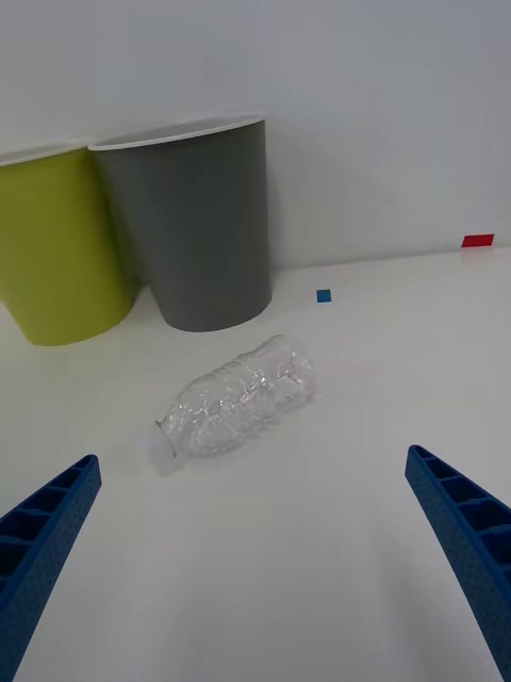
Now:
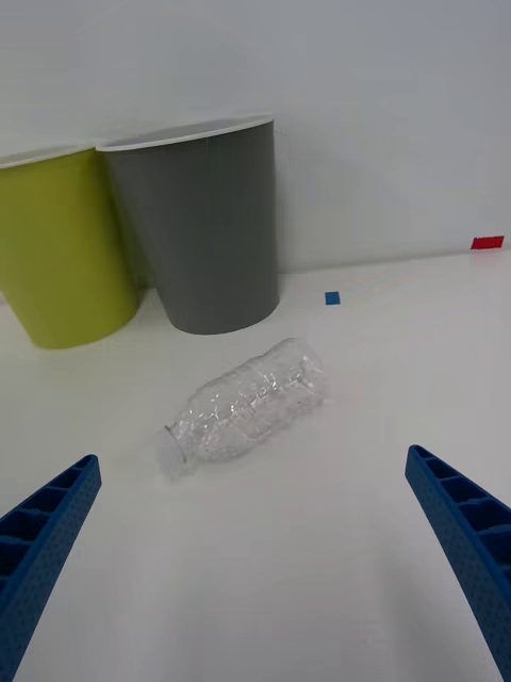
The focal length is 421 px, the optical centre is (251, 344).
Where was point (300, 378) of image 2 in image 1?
[289, 374]
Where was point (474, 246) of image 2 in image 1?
[464, 244]
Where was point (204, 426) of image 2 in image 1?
[194, 421]
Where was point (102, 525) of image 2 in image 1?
[94, 518]
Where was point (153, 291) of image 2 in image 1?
[147, 289]
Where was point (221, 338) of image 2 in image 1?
[214, 335]
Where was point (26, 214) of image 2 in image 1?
[19, 213]
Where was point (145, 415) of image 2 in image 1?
[137, 411]
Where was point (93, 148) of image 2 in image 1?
[85, 147]
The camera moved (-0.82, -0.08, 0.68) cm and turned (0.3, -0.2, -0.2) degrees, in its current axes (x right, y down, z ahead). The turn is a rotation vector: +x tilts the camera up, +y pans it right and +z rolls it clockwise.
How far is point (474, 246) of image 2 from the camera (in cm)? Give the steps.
Same point in image 1: (464, 244)
Lens distortion: small
Corrected for the turn = (464, 244) rotated by (-0.3, 0.2, 0.2) degrees = (466, 247)
Shift in x = 466 - 474 = -8 px, too small to triangulate
Depth ≈ 63.1 cm
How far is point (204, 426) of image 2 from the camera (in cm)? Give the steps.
Same point in image 1: (194, 421)
Lens distortion: small
Corrected for the turn = (194, 421) rotated by (-0.3, 0.2, 0.2) degrees = (195, 423)
Shift in x = 195 - 204 = -9 px, too small to triangulate
Depth ≈ 33.1 cm
